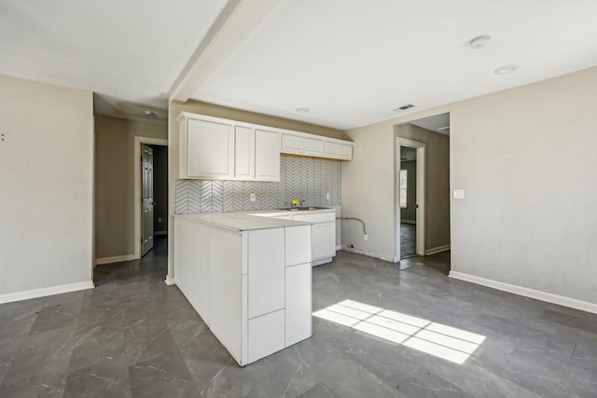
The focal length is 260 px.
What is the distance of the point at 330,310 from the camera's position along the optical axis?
2.62 m

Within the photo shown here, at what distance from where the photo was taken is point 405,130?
15.1 feet

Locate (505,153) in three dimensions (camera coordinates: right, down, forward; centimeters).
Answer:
(251, -56, 319)

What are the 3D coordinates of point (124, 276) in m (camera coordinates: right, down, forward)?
(-2.41, 1.07, 3.64)

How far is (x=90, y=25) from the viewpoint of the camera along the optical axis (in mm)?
1955

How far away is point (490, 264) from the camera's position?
3.32 metres

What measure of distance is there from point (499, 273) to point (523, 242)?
47cm

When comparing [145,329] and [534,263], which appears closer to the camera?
[145,329]

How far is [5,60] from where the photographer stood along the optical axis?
2.47 m

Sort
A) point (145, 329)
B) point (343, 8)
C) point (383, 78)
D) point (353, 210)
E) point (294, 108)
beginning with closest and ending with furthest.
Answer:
1. point (343, 8)
2. point (145, 329)
3. point (383, 78)
4. point (294, 108)
5. point (353, 210)

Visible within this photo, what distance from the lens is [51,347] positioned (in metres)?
1.99

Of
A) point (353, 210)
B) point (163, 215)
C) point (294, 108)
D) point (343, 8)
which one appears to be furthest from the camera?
point (163, 215)

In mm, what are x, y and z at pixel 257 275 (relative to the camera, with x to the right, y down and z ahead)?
(-283, 533, 1829)

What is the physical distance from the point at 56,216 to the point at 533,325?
504 cm

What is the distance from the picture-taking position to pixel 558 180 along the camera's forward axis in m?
2.81

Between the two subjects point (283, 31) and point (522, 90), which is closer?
point (283, 31)

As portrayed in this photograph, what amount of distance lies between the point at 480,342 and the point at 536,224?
5.78 feet

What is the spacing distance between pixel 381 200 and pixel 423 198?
887 mm

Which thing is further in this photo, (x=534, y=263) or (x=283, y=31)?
(x=534, y=263)

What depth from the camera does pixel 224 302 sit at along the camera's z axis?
1999 millimetres

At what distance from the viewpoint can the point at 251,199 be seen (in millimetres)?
4188

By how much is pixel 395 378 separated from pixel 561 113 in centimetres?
320

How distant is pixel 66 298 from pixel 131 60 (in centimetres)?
263
